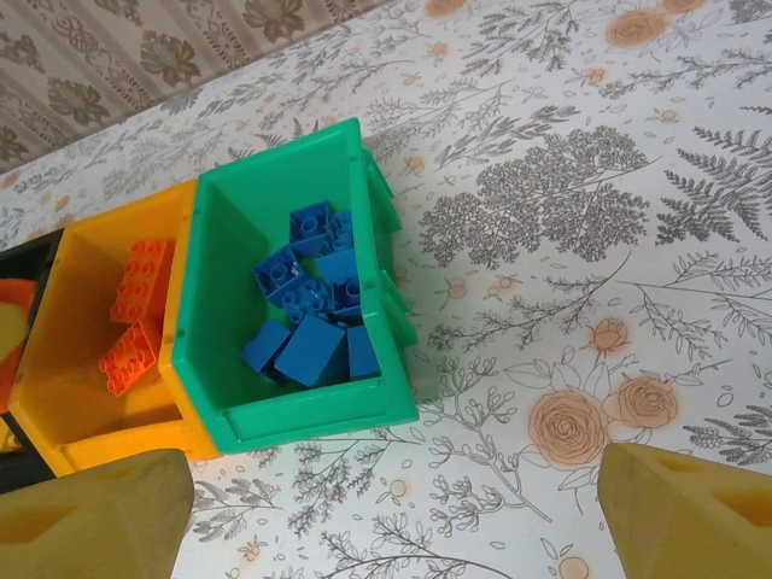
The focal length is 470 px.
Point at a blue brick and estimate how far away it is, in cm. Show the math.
Pixel: (315, 356)
Edge pixels: (302, 384), (329, 324)
Size in the image = √((329 - 302)² + (384 - 324)²) = 66 px
Physical size ≈ 3.9 cm
Depth = focal length · physical size / size in the image = 470 · 3.9 / 66 = 27.8 cm
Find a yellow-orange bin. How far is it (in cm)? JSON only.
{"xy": [81, 427], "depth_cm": 31.3}
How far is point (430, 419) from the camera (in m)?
0.272
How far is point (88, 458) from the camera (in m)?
0.294
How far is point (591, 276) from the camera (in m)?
0.277
